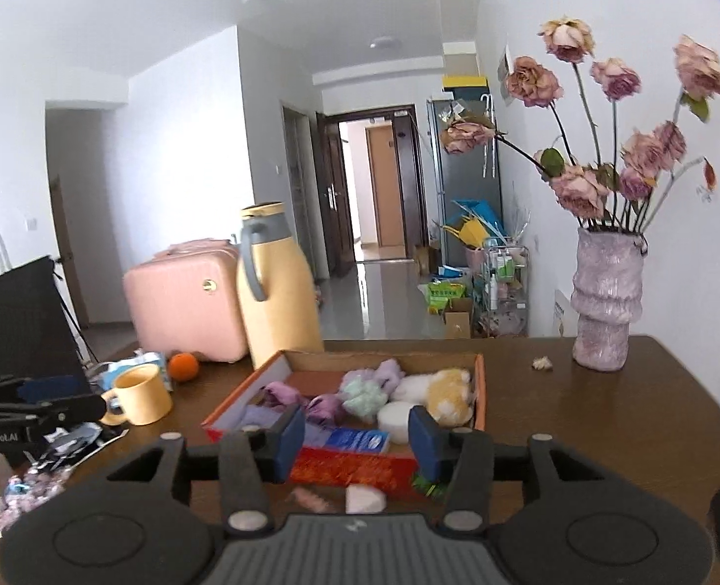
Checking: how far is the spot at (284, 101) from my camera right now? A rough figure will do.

~11 feet

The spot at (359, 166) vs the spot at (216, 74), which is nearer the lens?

The spot at (216, 74)

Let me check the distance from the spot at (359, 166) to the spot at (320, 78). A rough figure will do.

~5 feet

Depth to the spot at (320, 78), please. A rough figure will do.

~13 feet

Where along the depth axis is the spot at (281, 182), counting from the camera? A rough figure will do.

~11 feet

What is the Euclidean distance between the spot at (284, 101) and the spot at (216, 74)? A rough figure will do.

~3 feet

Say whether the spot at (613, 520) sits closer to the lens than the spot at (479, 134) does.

Yes

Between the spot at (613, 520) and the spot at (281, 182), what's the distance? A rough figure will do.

~12 feet

